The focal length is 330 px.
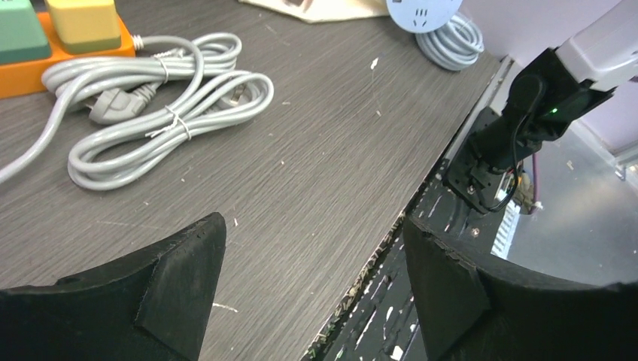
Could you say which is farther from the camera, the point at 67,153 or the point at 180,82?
the point at 180,82

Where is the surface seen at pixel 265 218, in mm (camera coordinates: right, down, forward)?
(-48, 32, 293)

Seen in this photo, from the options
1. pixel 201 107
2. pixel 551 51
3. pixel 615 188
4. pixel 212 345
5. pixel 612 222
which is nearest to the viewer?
pixel 212 345

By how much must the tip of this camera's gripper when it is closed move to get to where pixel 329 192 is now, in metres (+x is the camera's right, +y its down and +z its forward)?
(0.014, -0.008, 0.182)

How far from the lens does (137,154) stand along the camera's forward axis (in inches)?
9.35

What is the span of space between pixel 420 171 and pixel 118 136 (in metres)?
0.317

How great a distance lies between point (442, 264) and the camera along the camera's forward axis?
0.329 ft

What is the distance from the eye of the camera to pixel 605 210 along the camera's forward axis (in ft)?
1.715

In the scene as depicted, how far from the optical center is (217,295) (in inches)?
9.84

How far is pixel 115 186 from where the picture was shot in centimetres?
24.0

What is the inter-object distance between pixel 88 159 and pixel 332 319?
0.232m

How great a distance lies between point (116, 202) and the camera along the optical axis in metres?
0.249

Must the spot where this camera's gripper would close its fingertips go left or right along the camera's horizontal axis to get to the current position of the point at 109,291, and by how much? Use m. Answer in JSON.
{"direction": "left", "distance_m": 0.041}

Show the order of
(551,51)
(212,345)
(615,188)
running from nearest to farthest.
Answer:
(212,345), (551,51), (615,188)

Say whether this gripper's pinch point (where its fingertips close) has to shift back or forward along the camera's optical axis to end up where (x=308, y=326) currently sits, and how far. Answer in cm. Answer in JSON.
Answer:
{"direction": "forward", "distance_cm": 11.7}

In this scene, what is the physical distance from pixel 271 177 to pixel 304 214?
0.155ft

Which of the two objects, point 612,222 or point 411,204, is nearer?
point 411,204

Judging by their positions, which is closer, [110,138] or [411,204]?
[110,138]

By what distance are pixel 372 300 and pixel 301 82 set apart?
0.828ft

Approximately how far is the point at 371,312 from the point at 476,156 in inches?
10.33

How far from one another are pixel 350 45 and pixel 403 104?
11.1 cm

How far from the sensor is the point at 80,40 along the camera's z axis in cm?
24.4

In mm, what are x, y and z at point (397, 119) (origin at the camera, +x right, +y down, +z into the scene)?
(103, -83, 423)

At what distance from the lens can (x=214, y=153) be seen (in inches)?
11.83

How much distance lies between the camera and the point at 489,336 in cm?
7.4

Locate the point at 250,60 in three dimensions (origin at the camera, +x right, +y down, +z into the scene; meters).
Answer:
(-0.077, -0.139, 0.367)

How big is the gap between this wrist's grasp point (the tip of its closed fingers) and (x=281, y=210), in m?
0.156
